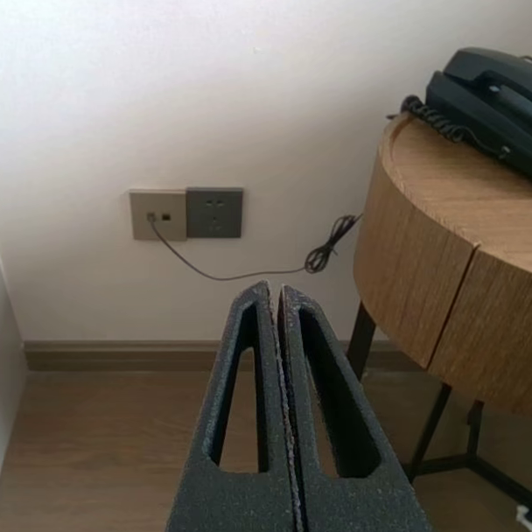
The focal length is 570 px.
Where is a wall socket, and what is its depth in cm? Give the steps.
Location: (151, 202)
Edges: (131, 215), (185, 215)
Size in pixels = 185 − 131 = 54 px
Real size ≈ 8.8 cm
Distance from the camera = focal length × real size ÷ size in pixels = 570 × 8.8 ÷ 54 = 92.9 cm
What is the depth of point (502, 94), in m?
0.586
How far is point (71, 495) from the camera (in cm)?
96.0
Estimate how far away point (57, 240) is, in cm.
95.9
